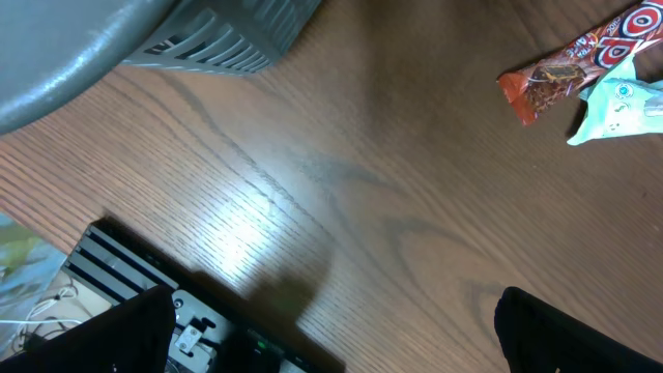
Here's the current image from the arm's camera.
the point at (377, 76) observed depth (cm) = 32
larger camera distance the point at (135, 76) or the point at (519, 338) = point at (135, 76)
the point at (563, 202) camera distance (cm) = 33
